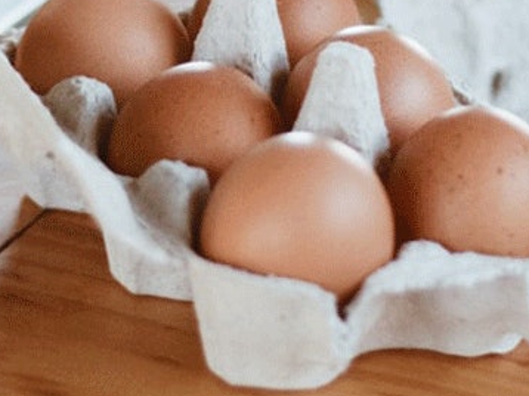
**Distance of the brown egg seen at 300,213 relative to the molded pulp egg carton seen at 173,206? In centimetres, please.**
3.7 cm

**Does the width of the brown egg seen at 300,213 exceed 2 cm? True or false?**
True

